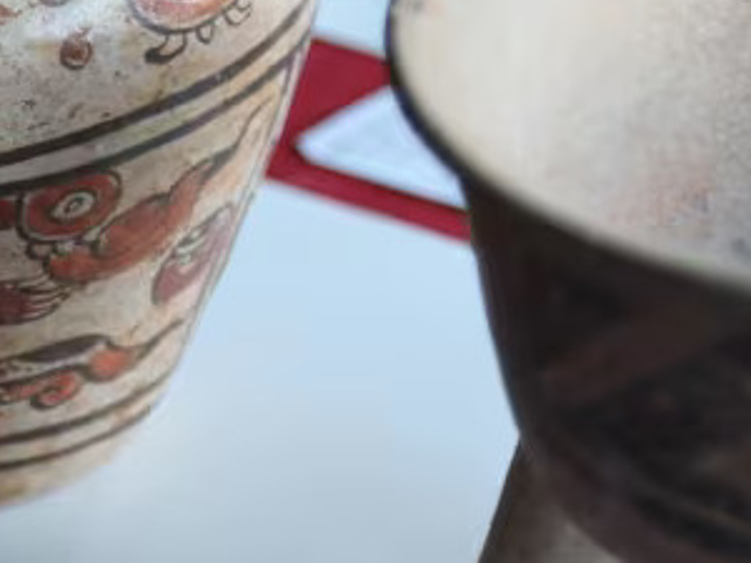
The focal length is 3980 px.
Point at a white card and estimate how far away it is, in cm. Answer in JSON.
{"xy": [379, 148], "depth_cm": 93.4}
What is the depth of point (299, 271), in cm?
89.4
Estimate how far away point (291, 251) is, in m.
0.901
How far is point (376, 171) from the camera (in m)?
0.927
